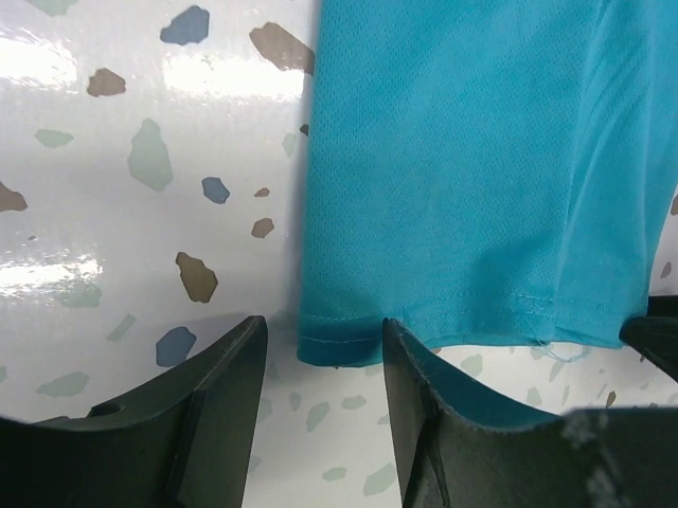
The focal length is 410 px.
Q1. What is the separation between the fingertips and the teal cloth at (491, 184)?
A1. 90 mm

